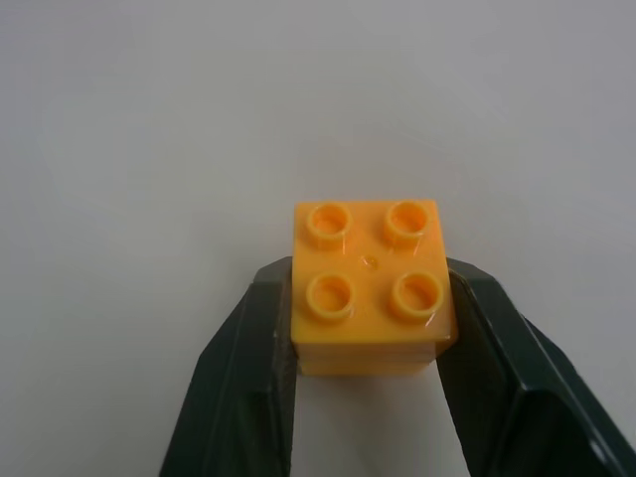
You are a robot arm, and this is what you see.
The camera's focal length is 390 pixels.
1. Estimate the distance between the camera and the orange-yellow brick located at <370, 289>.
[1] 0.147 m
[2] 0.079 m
[2]
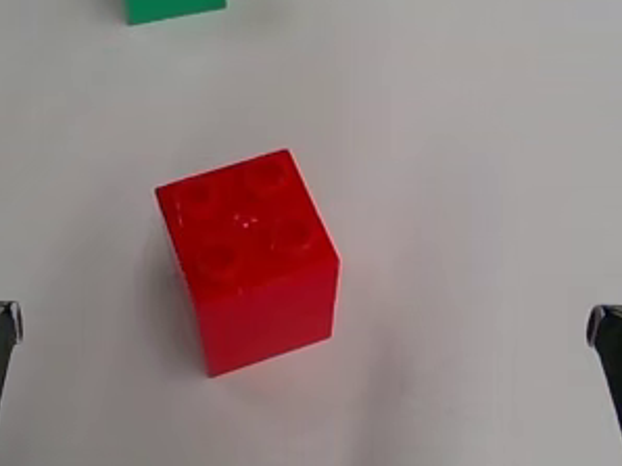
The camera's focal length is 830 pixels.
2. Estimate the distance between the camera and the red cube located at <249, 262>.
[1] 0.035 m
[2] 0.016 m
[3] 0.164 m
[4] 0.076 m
[3]
